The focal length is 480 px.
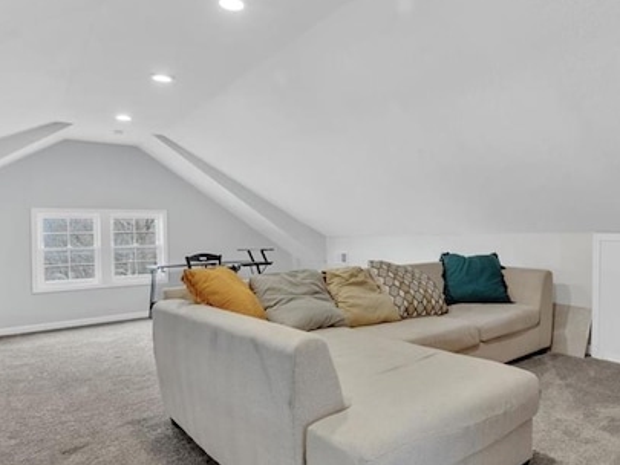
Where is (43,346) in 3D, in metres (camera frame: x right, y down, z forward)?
(-2.66, 1.16, 5.26)

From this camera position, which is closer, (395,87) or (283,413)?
(283,413)

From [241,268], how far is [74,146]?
2681mm

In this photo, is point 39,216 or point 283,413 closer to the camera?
point 283,413

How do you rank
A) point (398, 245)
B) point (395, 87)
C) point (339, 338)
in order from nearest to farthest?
point (339, 338) < point (395, 87) < point (398, 245)

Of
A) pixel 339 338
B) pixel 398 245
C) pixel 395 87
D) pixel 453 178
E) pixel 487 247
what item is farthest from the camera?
pixel 398 245

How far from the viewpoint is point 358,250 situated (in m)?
6.56

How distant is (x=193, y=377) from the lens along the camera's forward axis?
2285 mm

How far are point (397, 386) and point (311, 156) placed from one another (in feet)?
10.6

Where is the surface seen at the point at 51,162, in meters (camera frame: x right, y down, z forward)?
(-3.08, -0.84, 6.33)

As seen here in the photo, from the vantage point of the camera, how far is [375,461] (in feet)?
4.45

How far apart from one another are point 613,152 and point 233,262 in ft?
18.6

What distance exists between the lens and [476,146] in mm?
3421

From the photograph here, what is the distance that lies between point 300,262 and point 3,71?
5098 millimetres

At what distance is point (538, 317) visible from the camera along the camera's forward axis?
3.67 metres

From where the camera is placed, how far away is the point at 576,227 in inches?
150

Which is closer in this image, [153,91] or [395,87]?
[395,87]

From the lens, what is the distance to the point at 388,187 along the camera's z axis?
4683 mm

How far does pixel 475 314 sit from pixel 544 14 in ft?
6.90

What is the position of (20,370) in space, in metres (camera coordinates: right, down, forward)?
(-2.35, 1.15, 4.30)

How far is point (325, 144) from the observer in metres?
4.39

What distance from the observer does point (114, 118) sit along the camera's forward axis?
518 centimetres

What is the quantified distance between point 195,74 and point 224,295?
1.96m
